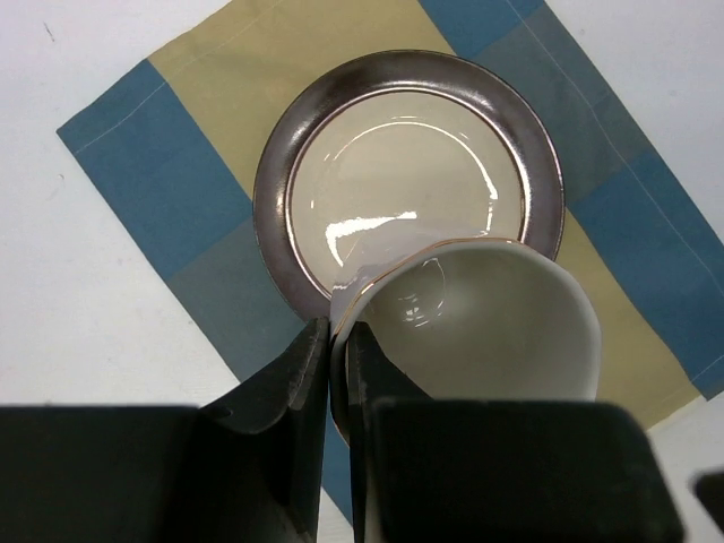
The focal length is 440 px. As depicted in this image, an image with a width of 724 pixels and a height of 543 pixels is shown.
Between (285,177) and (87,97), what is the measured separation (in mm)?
180

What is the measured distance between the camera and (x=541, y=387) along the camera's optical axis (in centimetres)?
15.3

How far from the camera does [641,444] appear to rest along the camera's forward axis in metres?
0.032

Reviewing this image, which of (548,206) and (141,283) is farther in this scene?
(141,283)

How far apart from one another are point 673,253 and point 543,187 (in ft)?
0.402

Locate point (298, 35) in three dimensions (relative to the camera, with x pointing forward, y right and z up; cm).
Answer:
(34.1, -4.6, 18.9)

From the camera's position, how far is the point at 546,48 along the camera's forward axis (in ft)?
1.102

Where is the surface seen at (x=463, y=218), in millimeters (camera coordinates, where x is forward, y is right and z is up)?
(333, 80, 45)

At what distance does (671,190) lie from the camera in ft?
1.104

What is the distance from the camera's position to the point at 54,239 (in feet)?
1.167

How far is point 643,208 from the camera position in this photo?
0.337m

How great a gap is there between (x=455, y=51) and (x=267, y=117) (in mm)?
154

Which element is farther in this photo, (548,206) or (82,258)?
(82,258)

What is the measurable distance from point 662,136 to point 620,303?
0.133m

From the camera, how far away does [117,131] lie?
1.143ft

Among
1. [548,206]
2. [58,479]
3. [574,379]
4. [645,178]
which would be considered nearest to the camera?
[58,479]

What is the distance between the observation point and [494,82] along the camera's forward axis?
0.311 meters
